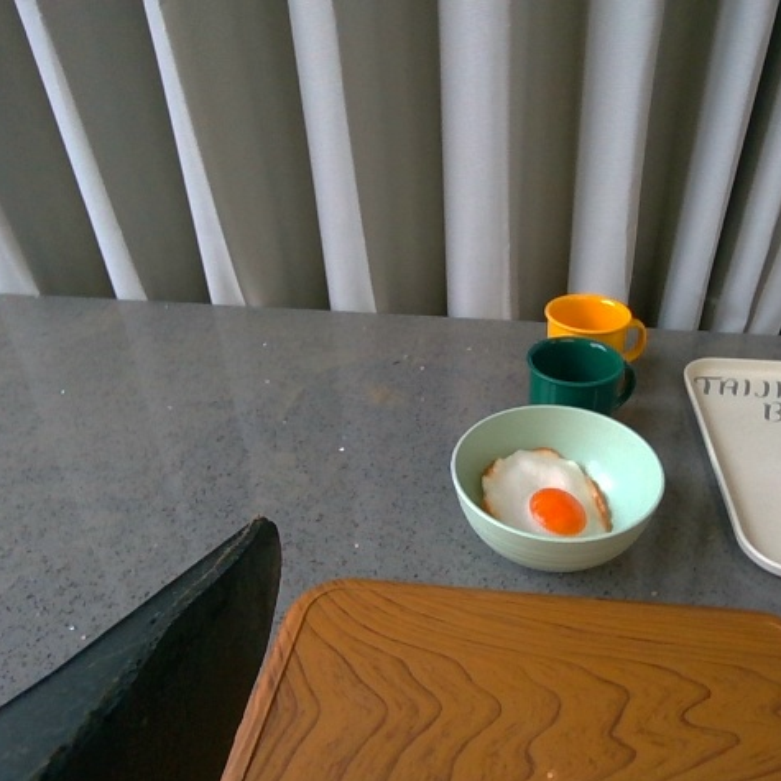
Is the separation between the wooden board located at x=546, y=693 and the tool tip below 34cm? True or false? true
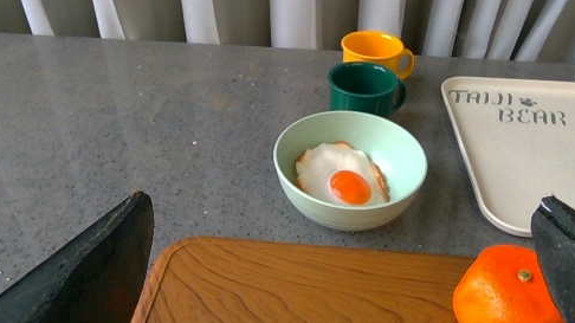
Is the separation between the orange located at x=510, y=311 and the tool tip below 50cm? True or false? true
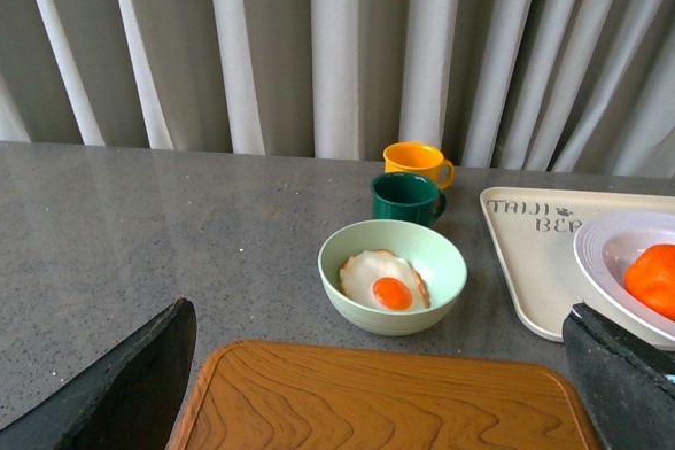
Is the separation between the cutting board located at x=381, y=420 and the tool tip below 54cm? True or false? true
